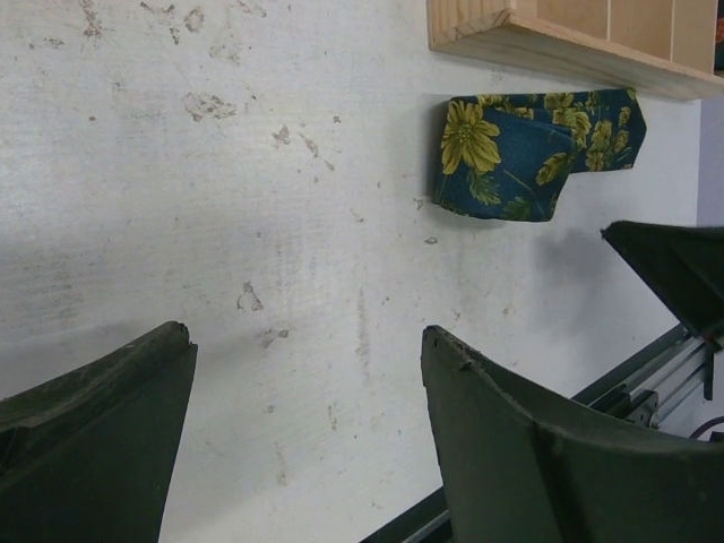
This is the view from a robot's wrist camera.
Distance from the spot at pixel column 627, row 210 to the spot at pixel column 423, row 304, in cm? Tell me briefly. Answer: Looks like 29.9 cm.
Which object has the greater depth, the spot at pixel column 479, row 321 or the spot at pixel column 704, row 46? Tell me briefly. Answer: Probably the spot at pixel column 704, row 46.
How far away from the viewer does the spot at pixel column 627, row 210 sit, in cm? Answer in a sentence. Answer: It's roughly 48.2 cm from the lens.
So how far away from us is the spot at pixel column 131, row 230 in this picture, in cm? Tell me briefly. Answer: 17.2 cm.
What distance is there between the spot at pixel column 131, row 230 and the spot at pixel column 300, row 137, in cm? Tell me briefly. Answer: Looks like 8.7 cm.
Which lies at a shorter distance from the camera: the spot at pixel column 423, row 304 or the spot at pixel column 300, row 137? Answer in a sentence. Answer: That would be the spot at pixel column 300, row 137.
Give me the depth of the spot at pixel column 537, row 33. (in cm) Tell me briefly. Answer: Close to 26.0 cm.
